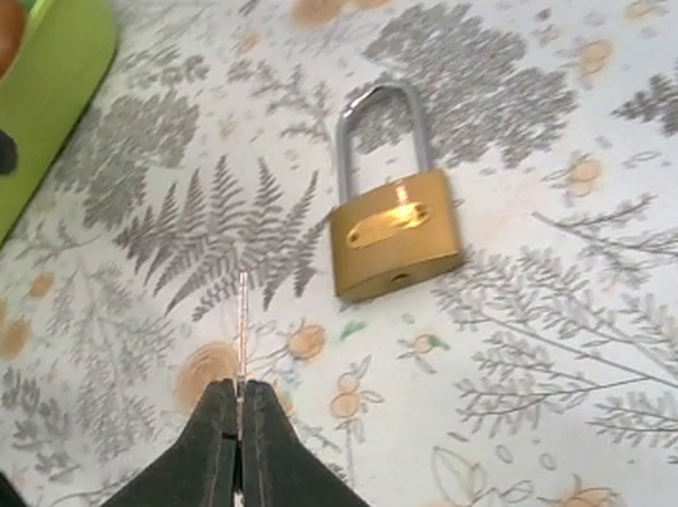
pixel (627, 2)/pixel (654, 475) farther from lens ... pixel (627, 2)
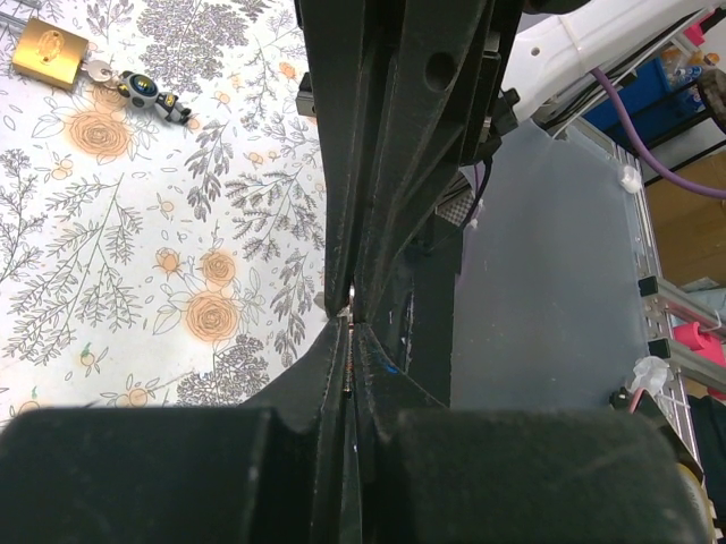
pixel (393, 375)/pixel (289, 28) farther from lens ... pixel (289, 28)
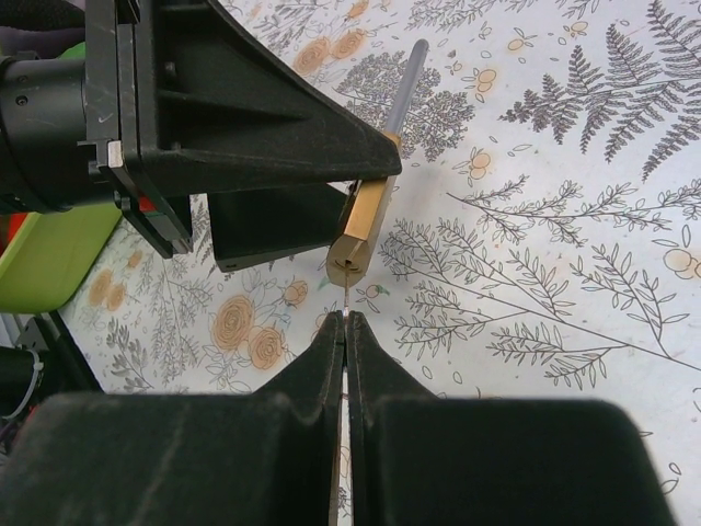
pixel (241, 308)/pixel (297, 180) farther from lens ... pixel (241, 308)
